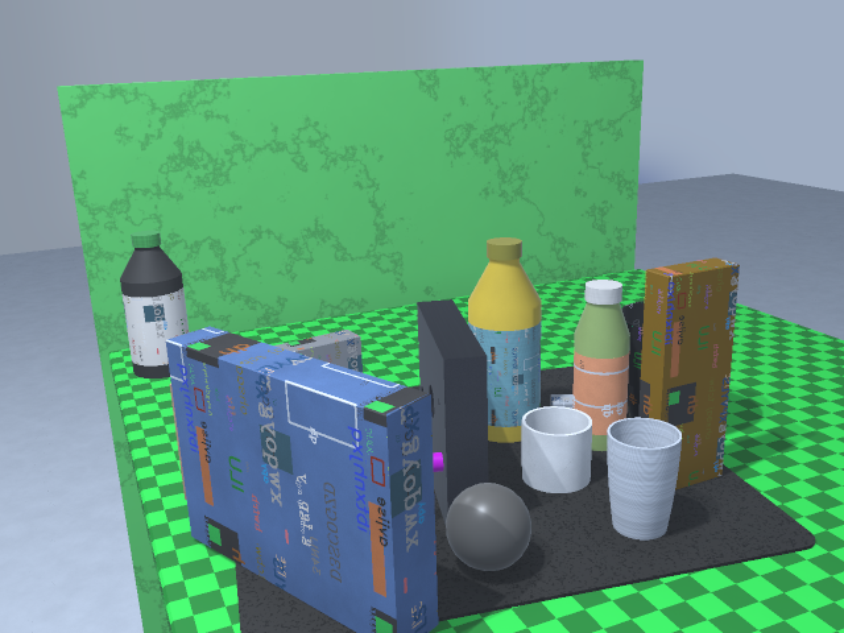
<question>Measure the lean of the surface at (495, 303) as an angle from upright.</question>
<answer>about 28 deg</answer>
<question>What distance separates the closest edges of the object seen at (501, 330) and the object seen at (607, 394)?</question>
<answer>about 30 mm</answer>
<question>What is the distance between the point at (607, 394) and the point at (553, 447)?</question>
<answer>about 88 mm</answer>
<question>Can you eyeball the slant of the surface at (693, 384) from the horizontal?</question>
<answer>about 90 deg</answer>
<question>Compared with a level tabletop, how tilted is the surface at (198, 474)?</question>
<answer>about 90 deg</answer>
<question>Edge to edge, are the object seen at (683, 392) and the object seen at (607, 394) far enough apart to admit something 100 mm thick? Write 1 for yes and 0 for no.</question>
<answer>0</answer>
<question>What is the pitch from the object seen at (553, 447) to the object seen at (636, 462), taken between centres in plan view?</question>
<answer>about 90 mm</answer>
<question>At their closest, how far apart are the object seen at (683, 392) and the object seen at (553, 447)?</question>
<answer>about 35 mm</answer>
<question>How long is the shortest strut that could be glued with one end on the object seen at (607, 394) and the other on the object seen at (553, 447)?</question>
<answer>about 29 mm</answer>
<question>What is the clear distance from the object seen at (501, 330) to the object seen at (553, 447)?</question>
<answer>about 41 mm</answer>
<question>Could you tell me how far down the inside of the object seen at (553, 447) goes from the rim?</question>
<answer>about 44 mm</answer>
